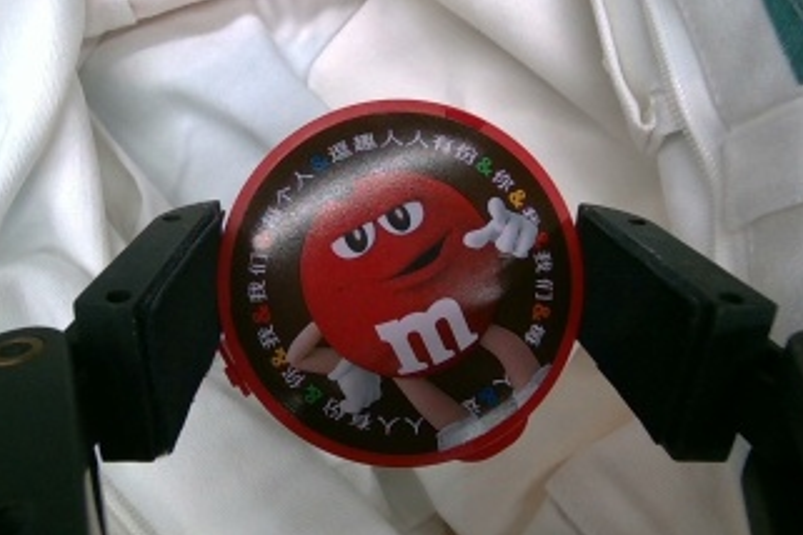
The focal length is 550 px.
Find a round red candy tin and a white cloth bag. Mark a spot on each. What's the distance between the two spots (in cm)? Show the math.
Round red candy tin: at (401, 293), depth ≈ 8.6 cm
White cloth bag: at (76, 81), depth ≈ 17.4 cm
Offset across the image ≈ 11.5 cm
Depth offset = 17.4 − 8.6 = 8.8 cm
Straight-line distance = √(offset across the image² + depth offset²) = √(11.5² + 8.8²) = 14.5 cm
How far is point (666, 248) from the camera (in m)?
0.084
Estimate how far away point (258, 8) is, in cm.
20.9
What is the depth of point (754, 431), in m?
0.070
